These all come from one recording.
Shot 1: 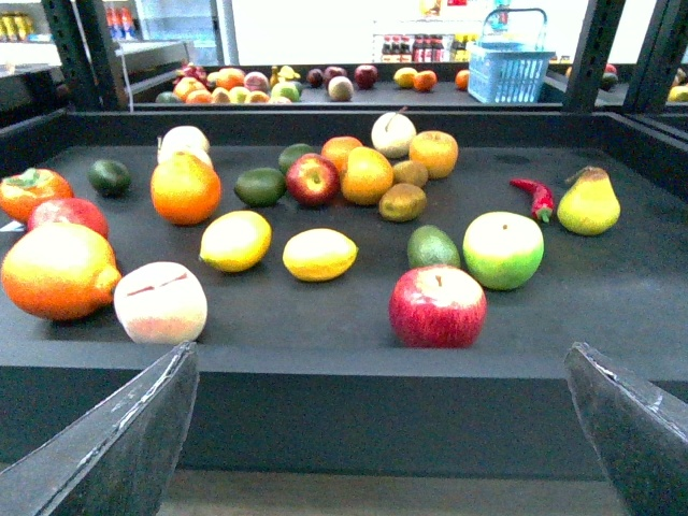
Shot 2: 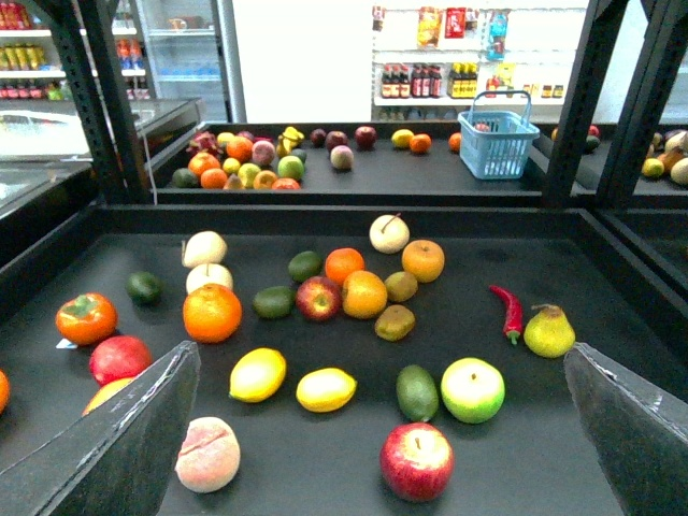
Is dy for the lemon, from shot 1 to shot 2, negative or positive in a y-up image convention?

negative

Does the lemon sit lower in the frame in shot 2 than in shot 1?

yes

